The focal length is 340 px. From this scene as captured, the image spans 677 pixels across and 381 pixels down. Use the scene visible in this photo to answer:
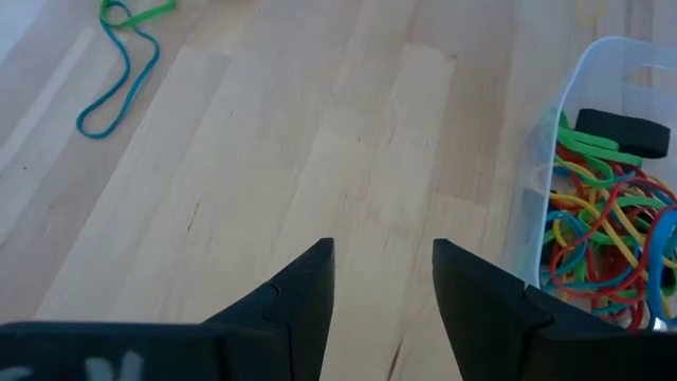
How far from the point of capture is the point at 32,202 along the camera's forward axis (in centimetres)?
25.1

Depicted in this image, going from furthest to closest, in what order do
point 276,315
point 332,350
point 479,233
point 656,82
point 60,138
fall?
point 656,82 > point 60,138 > point 479,233 > point 332,350 > point 276,315

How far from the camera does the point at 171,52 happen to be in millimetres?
295

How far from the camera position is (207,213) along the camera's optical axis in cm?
24.9

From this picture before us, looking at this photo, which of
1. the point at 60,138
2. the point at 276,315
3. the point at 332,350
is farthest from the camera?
the point at 60,138

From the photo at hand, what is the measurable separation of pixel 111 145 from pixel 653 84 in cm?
44.9

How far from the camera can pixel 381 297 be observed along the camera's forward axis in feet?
0.755

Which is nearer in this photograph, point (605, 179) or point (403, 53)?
point (605, 179)

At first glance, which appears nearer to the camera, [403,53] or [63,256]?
[63,256]

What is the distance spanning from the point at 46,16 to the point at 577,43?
18.81 inches

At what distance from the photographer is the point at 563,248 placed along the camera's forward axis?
0.213 m

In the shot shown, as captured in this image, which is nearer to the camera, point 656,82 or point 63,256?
point 63,256

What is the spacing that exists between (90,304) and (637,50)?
1.577ft

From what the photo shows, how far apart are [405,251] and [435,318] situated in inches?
1.87

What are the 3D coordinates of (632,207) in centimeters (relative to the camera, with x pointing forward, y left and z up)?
(21.7, -18.6, -0.8)

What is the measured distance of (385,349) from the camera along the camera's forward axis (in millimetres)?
220

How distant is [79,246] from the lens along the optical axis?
0.789ft

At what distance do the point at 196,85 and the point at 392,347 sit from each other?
253mm

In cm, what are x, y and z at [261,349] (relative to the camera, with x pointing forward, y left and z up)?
(4.5, 1.1, -2.1)

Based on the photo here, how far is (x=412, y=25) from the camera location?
1.005ft

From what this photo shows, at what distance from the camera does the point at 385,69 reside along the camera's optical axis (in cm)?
29.1

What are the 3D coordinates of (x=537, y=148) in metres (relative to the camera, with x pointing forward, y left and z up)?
(0.268, -0.155, 0.036)

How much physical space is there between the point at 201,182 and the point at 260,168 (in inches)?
1.78
